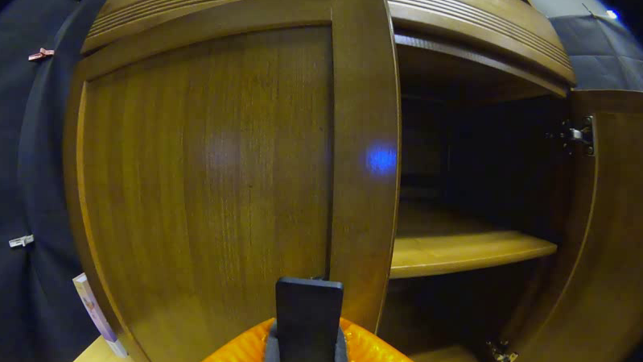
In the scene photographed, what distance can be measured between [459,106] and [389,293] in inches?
20.41

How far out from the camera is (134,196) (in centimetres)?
15.4

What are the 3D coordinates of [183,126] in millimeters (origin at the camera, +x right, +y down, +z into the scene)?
(-89, -42, 147)

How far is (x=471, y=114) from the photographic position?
16.70 inches

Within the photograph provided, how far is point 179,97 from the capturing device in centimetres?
14.5

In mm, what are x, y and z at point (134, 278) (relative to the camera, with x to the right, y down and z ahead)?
(-163, 94, 166)

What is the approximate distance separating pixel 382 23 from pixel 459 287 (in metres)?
0.52

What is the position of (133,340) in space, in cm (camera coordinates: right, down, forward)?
(-21.1, 20.1, 17.6)

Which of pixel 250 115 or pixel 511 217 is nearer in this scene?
pixel 250 115

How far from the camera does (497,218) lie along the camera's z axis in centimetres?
34.6

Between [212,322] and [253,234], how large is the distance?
10.5 centimetres

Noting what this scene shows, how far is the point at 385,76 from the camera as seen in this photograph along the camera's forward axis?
0.435ft

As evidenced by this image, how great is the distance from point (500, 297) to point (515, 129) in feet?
0.98

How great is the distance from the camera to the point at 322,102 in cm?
14.1

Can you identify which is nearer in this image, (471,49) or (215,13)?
(215,13)

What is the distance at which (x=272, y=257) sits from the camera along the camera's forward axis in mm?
155

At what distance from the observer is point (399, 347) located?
1.206 ft

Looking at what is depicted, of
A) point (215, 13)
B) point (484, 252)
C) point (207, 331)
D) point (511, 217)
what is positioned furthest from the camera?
point (511, 217)

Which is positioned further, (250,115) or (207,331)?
(207,331)

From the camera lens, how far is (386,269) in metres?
0.15

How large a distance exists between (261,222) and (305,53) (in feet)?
0.39

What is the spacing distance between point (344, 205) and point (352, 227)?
0.052 feet

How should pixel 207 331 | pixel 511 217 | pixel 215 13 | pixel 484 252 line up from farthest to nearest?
pixel 511 217
pixel 484 252
pixel 207 331
pixel 215 13
